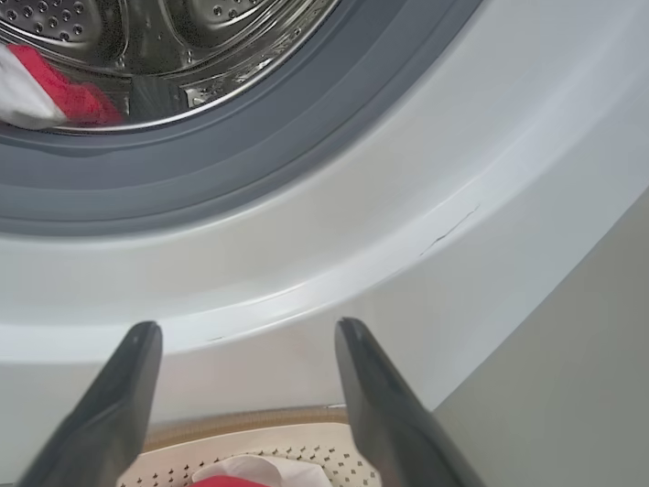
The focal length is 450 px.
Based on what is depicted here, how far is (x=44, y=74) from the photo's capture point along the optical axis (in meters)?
0.22

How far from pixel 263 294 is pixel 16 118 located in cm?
16.5

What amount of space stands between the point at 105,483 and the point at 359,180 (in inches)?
7.63

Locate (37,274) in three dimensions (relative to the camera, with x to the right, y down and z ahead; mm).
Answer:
(-151, 15, 213)

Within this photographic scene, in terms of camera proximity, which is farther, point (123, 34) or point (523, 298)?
point (123, 34)

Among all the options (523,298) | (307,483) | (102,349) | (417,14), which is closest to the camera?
(417,14)

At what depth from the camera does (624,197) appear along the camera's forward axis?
0.907ft

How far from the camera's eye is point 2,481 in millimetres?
330

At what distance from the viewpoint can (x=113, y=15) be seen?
463 millimetres

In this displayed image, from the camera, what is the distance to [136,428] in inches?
2.99

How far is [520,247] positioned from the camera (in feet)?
0.93

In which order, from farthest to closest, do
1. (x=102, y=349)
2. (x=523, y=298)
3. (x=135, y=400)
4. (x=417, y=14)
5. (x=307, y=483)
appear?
(x=307, y=483), (x=523, y=298), (x=102, y=349), (x=417, y=14), (x=135, y=400)

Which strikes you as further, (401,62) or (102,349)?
(102,349)

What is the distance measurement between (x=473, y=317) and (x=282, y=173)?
7.43 inches

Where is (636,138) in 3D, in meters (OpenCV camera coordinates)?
(0.150, -0.050, 0.244)

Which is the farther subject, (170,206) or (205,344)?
(205,344)

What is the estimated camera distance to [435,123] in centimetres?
22.6

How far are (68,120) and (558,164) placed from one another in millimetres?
251

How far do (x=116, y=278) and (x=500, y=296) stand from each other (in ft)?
0.81

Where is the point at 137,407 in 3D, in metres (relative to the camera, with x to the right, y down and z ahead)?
(-0.034, 0.031, 0.076)

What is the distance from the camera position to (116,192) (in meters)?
0.20

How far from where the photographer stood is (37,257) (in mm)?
207

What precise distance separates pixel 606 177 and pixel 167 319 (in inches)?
9.95
